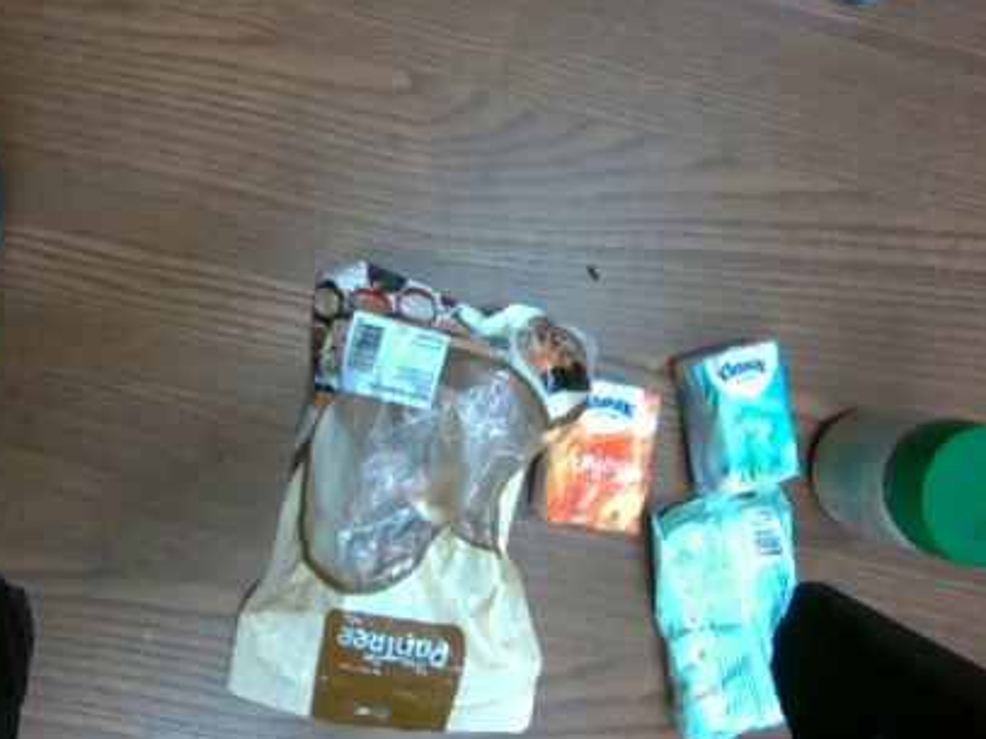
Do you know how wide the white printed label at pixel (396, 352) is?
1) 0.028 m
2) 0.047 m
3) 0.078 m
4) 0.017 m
2
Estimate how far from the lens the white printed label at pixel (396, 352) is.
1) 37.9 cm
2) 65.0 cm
1
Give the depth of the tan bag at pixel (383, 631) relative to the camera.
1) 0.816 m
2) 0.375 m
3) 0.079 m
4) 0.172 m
2
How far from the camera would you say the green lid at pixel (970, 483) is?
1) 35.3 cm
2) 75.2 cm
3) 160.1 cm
1
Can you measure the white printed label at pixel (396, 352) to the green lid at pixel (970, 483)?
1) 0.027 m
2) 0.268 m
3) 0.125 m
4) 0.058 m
2
